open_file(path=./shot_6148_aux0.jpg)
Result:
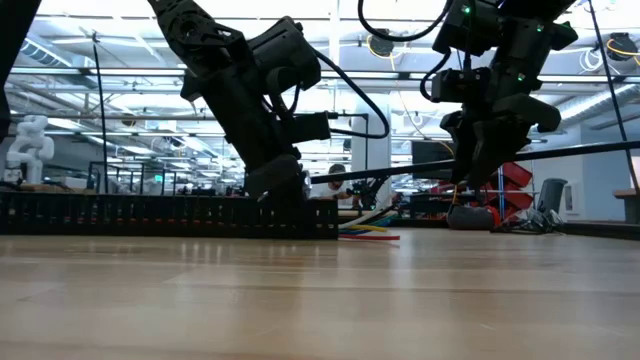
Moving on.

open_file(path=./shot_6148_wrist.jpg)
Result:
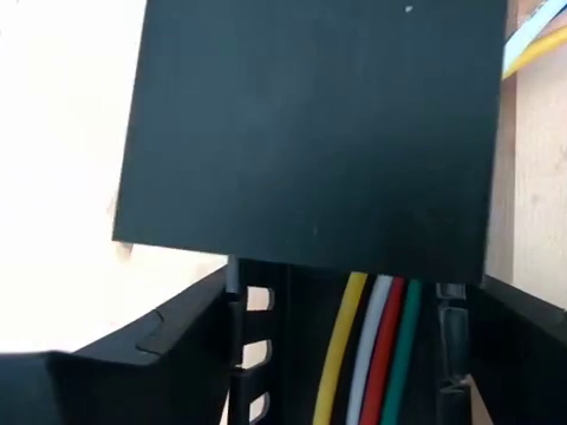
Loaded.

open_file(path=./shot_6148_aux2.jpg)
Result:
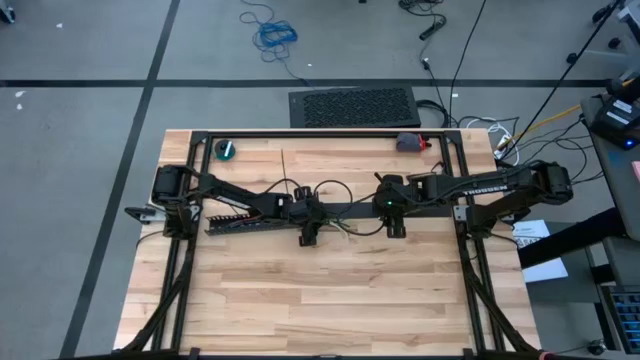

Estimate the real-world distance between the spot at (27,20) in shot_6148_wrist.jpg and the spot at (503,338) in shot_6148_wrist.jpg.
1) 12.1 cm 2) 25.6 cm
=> 2
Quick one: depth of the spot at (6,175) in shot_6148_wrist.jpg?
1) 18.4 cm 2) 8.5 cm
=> 1
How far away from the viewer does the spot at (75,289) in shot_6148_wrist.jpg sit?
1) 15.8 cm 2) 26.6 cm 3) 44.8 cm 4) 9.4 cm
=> 1
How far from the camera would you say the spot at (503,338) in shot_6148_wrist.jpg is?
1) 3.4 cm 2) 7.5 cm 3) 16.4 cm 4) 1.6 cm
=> 2
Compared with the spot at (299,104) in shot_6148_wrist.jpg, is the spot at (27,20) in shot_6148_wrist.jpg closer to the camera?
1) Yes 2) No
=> 2
